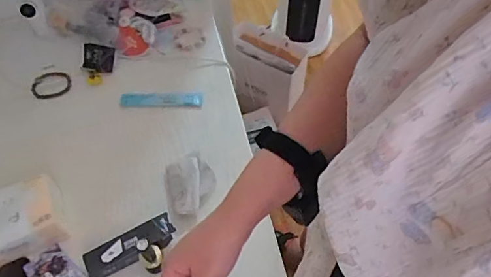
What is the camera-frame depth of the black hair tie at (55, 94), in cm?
86.7
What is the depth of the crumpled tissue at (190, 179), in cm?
73.3
